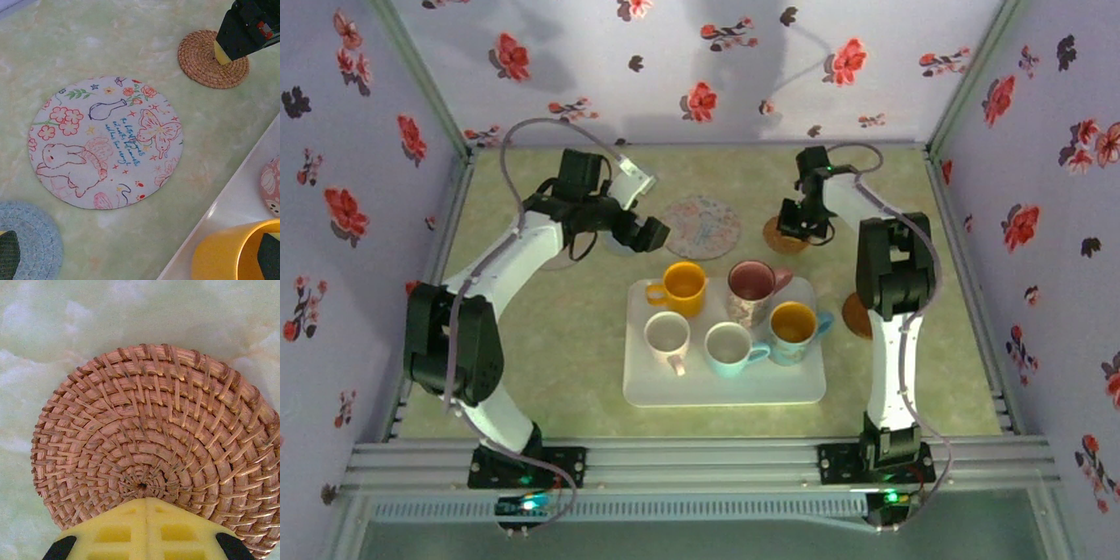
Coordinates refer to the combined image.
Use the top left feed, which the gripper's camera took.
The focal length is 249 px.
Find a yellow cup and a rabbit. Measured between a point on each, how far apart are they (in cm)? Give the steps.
Yellow cup: pixel (223, 266), depth ≈ 17.3 cm
Rabbit: pixel (72, 165), depth ≈ 27.8 cm
Offset across the image ≈ 14.6 cm
Depth offset = 27.8 − 17.3 = 10.5 cm
Total distance = √(offset across the image² + depth offset²) = √(14.6² + 10.5²) = 18.0 cm
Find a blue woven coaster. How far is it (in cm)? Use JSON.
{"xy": [28, 237], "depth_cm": 24.2}
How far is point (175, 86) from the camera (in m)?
0.338
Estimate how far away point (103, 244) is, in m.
0.250
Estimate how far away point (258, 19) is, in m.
0.255
